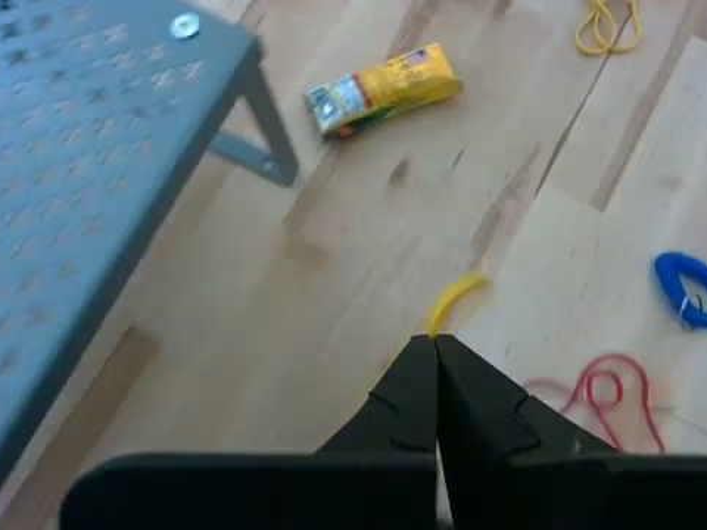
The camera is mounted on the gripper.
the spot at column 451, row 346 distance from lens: 3.9in
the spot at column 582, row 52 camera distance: 12.5in
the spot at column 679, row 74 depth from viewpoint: 12.4in
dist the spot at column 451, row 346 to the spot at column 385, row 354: 7.3in
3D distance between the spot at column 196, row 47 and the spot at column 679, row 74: 12.7in
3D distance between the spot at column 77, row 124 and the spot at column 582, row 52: 12.2in
